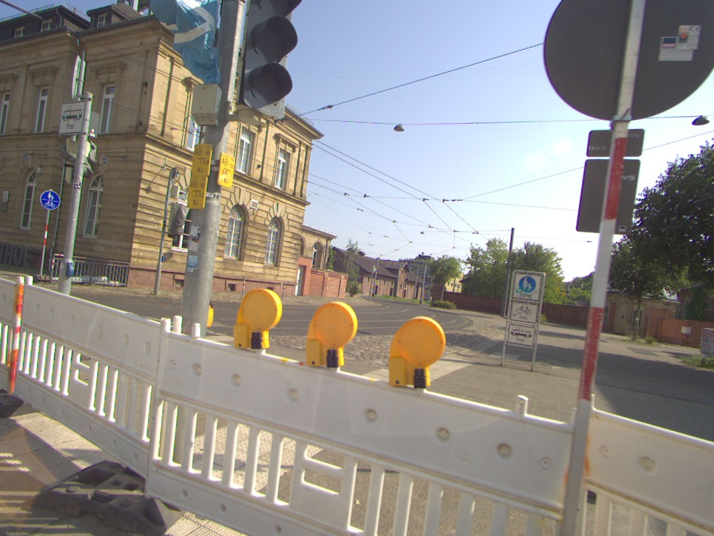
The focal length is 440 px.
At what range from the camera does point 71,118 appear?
590cm

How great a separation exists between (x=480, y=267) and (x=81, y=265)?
50.0m

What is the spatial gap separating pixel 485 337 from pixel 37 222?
803 inches

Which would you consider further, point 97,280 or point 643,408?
point 97,280

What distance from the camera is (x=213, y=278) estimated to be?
2819mm

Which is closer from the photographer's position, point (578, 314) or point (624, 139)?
point (624, 139)

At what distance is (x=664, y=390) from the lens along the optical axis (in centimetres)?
1013

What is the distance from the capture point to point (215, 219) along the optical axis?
2737mm

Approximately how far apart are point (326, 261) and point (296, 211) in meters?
15.3

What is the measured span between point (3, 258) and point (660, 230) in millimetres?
28169

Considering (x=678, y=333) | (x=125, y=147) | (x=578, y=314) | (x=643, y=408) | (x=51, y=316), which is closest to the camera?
(x=51, y=316)

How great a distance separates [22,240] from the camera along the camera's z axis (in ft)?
64.6

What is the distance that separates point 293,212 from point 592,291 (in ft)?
98.3

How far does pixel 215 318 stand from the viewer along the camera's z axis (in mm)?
2911

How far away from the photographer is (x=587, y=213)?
4.03 m

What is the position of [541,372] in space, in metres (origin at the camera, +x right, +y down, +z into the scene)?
(4.32, 2.37, 10.51)

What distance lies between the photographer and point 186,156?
63.1ft

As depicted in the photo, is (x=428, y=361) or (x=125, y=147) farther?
(x=125, y=147)

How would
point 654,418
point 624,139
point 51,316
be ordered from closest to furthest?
point 624,139
point 51,316
point 654,418

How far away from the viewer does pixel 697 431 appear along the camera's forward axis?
621 centimetres

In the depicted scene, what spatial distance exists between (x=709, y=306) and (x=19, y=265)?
213ft

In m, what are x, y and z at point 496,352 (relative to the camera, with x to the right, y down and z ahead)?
(4.36, 2.56, 14.02)

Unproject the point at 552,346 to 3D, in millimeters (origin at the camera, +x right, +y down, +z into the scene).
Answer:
(7945, 3103, 18226)
